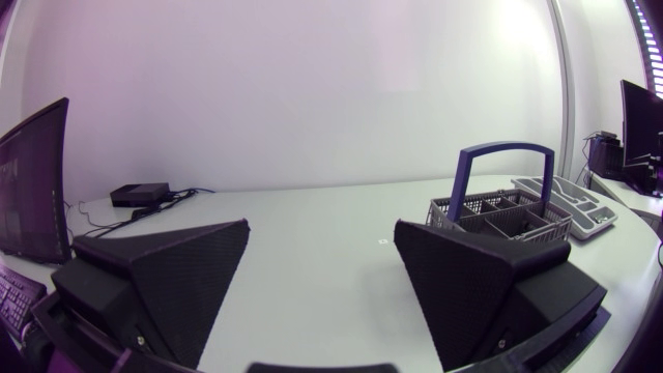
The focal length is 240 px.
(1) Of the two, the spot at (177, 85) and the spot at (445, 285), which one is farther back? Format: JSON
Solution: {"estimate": "spot at (177, 85)"}
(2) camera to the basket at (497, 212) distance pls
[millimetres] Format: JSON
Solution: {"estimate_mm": 268}
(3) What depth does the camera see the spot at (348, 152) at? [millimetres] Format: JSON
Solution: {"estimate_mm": 793}
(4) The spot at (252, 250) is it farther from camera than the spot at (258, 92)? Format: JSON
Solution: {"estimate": false}
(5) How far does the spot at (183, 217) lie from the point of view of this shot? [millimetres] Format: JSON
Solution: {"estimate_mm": 577}
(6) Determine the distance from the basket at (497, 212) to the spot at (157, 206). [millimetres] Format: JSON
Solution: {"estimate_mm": 870}
